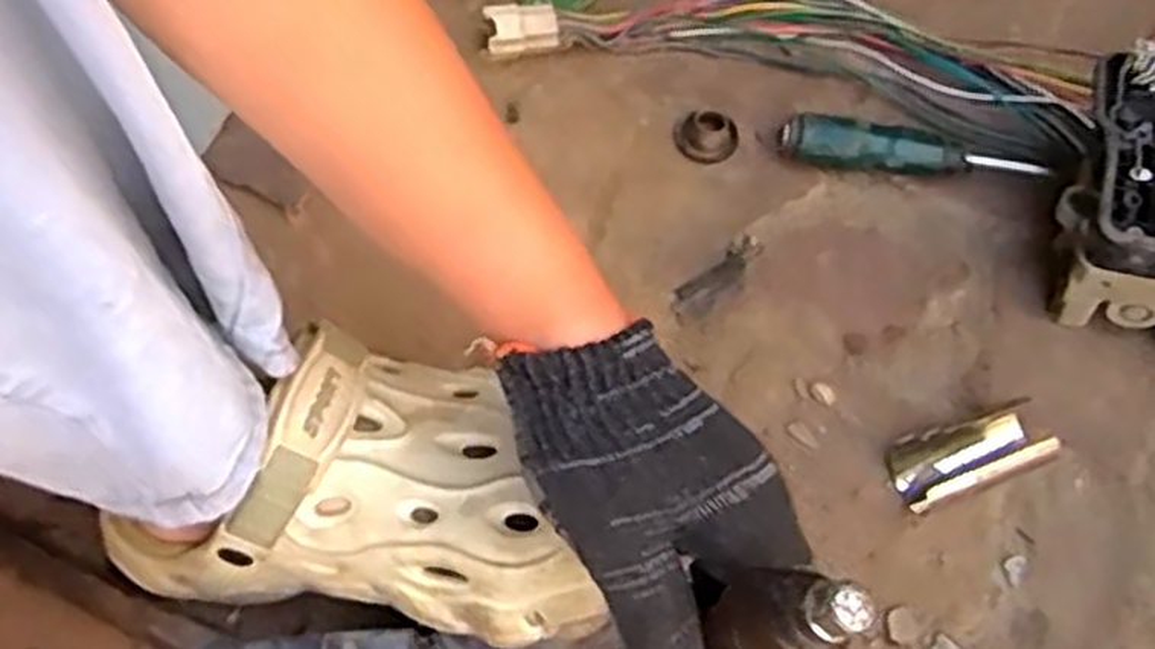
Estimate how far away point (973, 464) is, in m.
0.518
